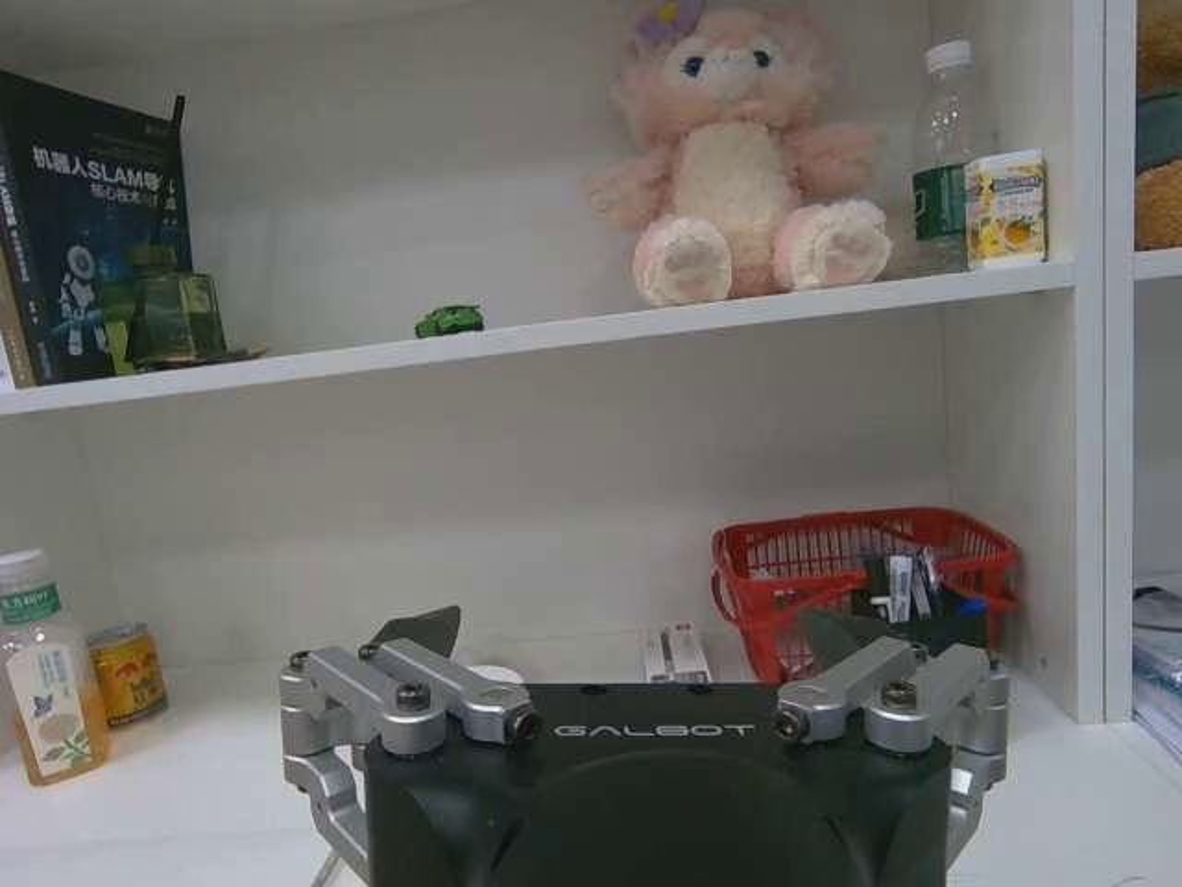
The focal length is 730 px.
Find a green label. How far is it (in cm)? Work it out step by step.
Location: (937, 189)
Edges: (937, 168), (942, 234)
Apparent size = √((942 - 937)² + (234 - 168)²) = 66 px
Physical size ≈ 5.2 cm
Distance from the camera = focal length · physical size / apparent size = 730 · 5.2 / 66 = 57.5 cm
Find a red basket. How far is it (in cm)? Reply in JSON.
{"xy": [795, 549], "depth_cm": 77.2}
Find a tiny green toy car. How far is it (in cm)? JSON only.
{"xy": [457, 318], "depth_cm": 57.8}
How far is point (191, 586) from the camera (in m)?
0.854
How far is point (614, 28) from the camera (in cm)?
70.4
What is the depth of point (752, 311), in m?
0.511
